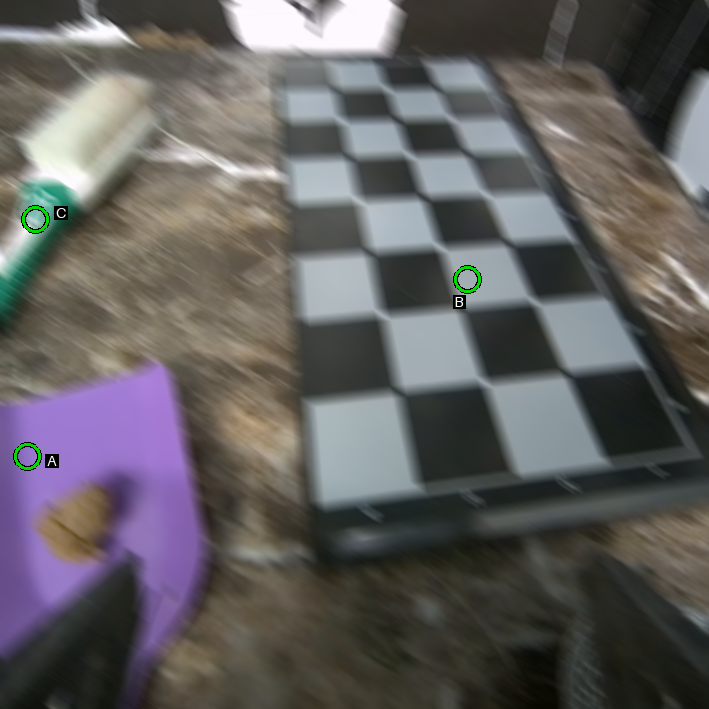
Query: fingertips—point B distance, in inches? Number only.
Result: 4.9
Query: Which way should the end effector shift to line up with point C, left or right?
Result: left
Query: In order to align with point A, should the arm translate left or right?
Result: left
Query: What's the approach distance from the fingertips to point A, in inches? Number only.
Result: 1.9
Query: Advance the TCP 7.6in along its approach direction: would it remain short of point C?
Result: no
